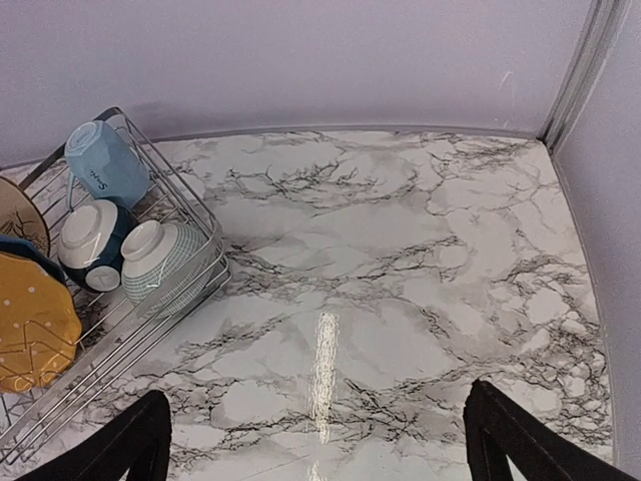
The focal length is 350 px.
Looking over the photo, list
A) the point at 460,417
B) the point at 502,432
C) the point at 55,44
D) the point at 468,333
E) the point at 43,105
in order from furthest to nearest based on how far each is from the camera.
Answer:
the point at 43,105
the point at 55,44
the point at 468,333
the point at 460,417
the point at 502,432

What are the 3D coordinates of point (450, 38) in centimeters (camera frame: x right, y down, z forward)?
(17.1, -24.7, 35.5)

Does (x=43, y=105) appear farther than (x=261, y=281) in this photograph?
Yes

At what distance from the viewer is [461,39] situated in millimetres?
354

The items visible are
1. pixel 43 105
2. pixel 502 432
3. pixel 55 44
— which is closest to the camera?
pixel 502 432

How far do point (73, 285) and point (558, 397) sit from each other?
0.602m

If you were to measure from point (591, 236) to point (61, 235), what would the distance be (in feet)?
2.191

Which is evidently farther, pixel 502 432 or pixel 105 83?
pixel 105 83

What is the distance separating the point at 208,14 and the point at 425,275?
40.0 centimetres

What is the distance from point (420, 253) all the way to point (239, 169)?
0.852ft

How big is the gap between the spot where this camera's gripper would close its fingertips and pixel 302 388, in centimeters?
23.3

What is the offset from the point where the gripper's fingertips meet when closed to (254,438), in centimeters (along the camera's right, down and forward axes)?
(-5.5, 13.7, 19.2)

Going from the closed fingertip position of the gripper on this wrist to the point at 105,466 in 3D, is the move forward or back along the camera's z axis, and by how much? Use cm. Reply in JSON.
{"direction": "back", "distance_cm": 3.6}

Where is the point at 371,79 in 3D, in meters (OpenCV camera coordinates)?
(0.079, -0.213, 0.428)

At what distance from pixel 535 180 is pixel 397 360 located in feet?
1.018

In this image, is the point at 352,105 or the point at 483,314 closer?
the point at 483,314

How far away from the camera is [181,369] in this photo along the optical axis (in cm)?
32.7

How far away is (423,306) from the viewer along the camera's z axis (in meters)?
0.337

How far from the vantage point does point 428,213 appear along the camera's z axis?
0.392 m

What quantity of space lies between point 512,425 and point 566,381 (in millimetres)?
318

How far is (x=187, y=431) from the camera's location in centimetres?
29.3

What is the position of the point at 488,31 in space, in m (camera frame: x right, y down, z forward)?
(0.218, -0.255, 0.336)

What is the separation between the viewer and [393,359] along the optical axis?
31.3 cm

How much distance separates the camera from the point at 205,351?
33.5 cm

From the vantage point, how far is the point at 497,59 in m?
0.368

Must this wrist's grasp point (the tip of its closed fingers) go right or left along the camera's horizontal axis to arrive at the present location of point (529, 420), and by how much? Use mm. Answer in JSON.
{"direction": "right", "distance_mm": 52}

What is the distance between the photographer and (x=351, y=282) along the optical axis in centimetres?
35.9
